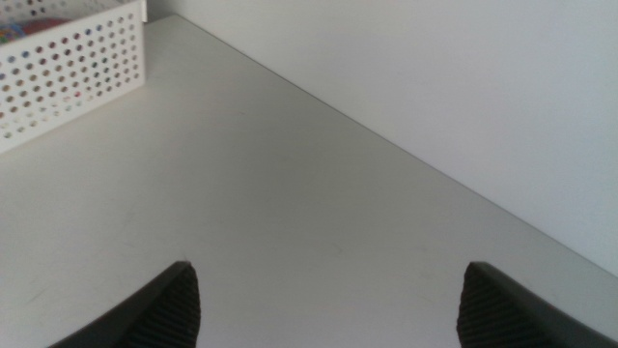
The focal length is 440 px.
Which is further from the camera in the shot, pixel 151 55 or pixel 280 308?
pixel 151 55

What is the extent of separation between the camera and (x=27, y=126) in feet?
1.758

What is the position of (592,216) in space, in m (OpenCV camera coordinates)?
(0.348, 0.048, 0.526)

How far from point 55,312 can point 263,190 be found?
26.2cm

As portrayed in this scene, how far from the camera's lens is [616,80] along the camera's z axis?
43.0 centimetres

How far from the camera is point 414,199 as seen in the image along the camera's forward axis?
59.2cm

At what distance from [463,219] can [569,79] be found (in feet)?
0.689

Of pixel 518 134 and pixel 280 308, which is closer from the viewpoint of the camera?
pixel 280 308

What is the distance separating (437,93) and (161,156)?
371mm

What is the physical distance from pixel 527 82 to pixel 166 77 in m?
0.526

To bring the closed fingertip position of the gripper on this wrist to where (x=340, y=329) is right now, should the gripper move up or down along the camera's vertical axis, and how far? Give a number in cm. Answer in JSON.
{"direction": "down", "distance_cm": 12.5}

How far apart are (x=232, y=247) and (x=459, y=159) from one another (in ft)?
1.066

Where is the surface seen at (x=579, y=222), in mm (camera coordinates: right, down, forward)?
(342, 57, 541)

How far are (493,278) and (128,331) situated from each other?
80mm

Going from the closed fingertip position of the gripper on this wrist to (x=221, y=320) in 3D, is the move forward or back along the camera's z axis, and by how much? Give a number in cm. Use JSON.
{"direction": "forward", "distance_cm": 31.9}

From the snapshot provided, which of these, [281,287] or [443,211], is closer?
[281,287]

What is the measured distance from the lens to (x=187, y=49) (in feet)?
2.570

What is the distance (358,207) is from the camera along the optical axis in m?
0.570

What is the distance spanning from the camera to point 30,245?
0.464 metres

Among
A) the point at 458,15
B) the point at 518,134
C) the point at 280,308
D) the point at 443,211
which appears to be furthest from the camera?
the point at 443,211

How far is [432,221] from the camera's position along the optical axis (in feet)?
1.864

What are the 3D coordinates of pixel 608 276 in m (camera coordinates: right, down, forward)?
(0.381, 0.125, 0.542)

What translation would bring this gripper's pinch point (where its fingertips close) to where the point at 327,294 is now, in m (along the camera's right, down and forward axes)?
(0.020, 0.096, 0.357)

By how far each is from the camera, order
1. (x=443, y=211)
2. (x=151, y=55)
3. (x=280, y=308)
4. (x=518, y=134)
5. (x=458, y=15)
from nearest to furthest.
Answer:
1. (x=280, y=308)
2. (x=458, y=15)
3. (x=518, y=134)
4. (x=443, y=211)
5. (x=151, y=55)

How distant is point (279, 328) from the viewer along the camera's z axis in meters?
0.441

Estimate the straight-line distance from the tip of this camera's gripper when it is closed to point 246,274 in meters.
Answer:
0.374

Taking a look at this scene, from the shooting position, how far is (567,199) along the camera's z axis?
53.3 cm
